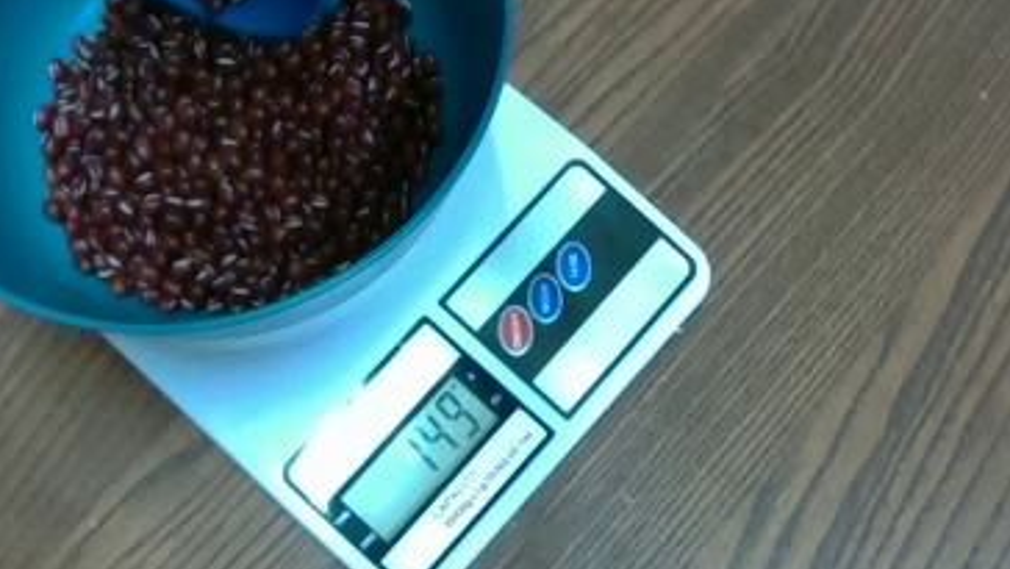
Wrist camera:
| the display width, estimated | 2 centimetres |
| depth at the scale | 28 centimetres |
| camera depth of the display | 28 centimetres |
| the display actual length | 5 centimetres |
